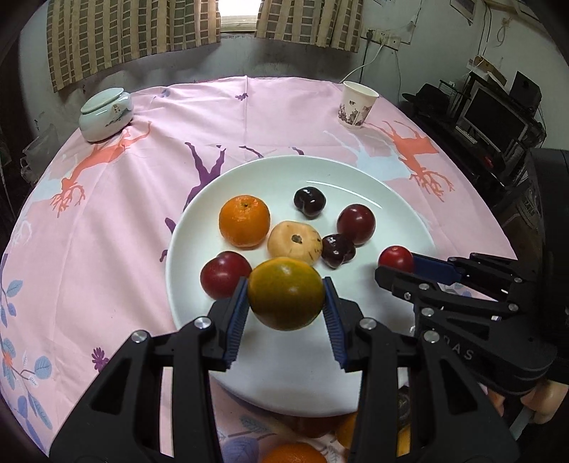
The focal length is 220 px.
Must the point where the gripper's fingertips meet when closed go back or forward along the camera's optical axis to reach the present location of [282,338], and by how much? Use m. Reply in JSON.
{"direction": "forward", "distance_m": 0.026}

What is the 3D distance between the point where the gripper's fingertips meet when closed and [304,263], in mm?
29

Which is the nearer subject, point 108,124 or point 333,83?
point 108,124

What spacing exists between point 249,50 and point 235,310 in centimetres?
108.2

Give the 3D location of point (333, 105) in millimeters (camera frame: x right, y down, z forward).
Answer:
(111, -274, 435)

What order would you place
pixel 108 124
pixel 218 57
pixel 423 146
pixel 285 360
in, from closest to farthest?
pixel 285 360 < pixel 108 124 < pixel 423 146 < pixel 218 57

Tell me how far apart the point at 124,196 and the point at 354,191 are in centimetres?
29.1

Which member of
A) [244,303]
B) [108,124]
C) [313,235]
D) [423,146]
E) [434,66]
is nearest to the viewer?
[244,303]

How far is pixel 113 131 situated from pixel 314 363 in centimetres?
50.2

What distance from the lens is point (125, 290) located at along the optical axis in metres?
0.16

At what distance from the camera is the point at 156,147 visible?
0.956 ft

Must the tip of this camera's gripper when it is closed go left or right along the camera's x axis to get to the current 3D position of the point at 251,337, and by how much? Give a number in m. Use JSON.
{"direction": "left", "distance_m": 0.026}

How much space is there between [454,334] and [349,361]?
54 millimetres

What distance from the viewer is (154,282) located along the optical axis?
170 millimetres

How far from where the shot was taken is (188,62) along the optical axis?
72.7cm

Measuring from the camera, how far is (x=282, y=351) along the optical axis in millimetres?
150

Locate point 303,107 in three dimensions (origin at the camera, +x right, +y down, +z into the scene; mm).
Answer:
(39, -251, 413)

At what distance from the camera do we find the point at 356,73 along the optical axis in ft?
2.94

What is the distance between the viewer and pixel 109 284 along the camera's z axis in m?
0.16

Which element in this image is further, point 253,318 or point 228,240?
point 228,240

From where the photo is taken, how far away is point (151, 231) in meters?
0.20

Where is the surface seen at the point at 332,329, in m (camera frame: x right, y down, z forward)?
(0.022, 0.046, 0.089)

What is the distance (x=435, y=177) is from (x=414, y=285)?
293 millimetres

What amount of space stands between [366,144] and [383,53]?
0.99m

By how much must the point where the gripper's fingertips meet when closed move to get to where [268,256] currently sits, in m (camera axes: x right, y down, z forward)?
(-0.014, -0.007, 0.068)

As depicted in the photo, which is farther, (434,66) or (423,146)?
(434,66)

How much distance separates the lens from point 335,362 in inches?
5.77
